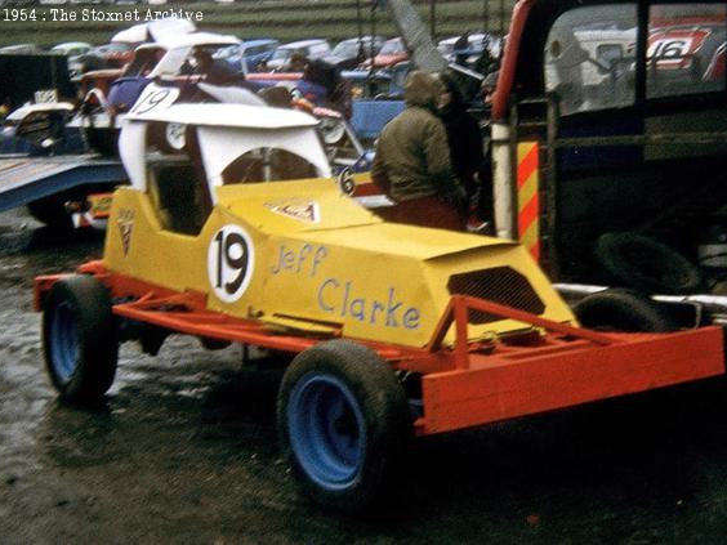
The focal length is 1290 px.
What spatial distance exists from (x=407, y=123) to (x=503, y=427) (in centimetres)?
211

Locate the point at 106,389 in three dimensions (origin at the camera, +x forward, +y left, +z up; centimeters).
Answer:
(693, 139, -63)

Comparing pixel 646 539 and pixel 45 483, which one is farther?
pixel 45 483

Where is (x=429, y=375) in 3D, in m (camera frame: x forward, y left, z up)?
(4.77, -0.25, -0.38)

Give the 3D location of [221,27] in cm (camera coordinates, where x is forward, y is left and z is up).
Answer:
(3329, 369, 634)

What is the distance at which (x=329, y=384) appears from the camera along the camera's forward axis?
16.7 feet

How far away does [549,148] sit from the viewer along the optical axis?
6.69m

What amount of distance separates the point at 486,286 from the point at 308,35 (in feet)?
88.9

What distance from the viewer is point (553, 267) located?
268 inches

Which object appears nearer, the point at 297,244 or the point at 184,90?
the point at 297,244

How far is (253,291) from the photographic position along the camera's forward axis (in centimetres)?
602

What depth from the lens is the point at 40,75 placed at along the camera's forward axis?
2443 cm

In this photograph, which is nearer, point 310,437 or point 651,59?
point 310,437

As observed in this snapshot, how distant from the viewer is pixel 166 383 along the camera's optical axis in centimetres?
755

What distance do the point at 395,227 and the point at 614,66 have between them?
2.03 m

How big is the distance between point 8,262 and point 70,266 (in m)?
0.93

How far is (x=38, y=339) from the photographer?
8.94 meters

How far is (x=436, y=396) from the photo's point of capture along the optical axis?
4.70m

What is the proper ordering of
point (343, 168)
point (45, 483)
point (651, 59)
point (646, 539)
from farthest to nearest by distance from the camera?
point (343, 168) > point (651, 59) > point (45, 483) > point (646, 539)

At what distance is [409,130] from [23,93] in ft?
62.4

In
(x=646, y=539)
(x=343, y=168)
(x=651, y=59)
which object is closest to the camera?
(x=646, y=539)

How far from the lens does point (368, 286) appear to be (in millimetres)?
5496

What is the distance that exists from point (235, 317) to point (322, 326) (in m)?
0.65
